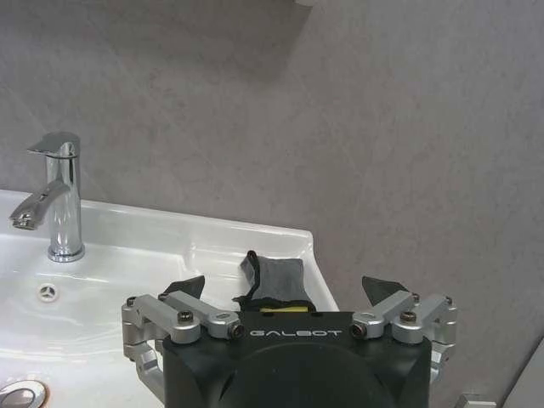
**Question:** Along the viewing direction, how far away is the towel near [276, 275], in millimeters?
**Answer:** 516 mm

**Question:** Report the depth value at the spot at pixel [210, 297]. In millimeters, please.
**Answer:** 508 mm

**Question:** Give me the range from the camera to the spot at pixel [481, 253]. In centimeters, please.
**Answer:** 73.1 cm

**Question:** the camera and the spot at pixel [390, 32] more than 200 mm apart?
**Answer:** yes

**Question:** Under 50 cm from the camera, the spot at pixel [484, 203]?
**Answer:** no

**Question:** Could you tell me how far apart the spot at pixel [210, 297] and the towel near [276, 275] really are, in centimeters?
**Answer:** 10.7 cm

